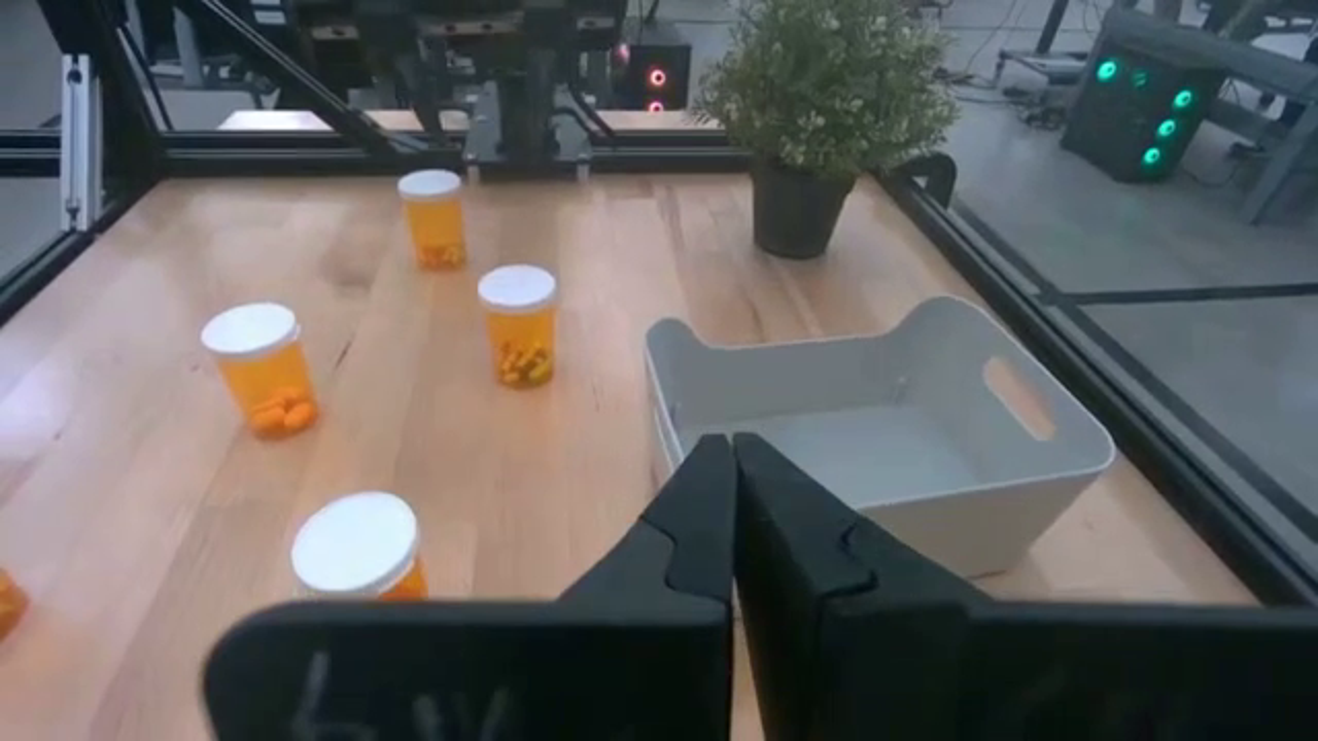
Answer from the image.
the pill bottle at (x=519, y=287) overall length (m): 0.075
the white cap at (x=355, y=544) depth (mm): 251
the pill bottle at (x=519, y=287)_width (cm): 3.9
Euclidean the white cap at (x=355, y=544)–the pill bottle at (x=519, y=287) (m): 0.188
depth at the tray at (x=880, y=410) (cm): 41.7
